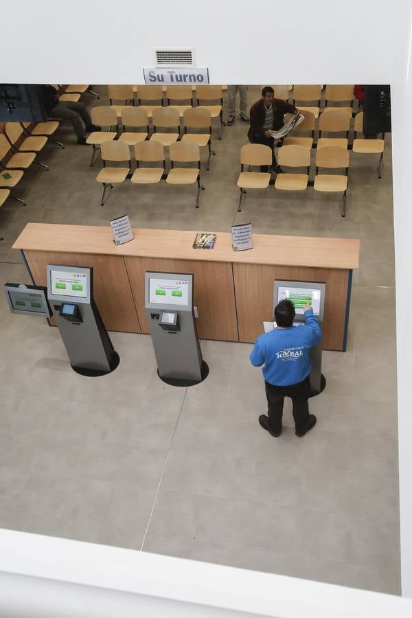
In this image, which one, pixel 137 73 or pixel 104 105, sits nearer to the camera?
pixel 137 73

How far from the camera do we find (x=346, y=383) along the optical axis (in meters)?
5.61

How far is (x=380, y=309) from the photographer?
20.6 feet

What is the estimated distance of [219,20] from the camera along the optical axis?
3.08 meters

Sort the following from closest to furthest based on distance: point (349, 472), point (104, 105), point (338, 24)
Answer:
1. point (338, 24)
2. point (349, 472)
3. point (104, 105)

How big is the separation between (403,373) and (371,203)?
21.9ft

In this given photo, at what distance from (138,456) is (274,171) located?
196 inches

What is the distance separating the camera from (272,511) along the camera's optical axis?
470cm

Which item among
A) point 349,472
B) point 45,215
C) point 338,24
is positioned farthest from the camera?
point 45,215

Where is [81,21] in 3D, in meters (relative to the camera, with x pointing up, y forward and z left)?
(1.66, 3.23, 0.72)

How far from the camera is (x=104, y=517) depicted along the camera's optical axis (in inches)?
189

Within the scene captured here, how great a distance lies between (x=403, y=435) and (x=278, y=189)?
6994 millimetres

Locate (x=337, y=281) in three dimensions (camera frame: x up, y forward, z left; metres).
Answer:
(0.26, 5.42, -1.28)

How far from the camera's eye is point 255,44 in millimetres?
3152

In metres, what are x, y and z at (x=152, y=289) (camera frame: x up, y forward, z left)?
(0.19, 5.44, 0.52)

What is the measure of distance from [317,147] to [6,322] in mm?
4843

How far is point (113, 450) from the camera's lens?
17.4 feet

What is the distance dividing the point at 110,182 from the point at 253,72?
5.40m

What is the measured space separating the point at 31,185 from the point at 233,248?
463cm

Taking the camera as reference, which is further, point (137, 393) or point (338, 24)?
point (137, 393)

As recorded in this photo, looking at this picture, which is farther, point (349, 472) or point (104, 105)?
point (104, 105)

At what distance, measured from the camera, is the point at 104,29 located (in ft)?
10.6

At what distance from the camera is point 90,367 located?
605 cm
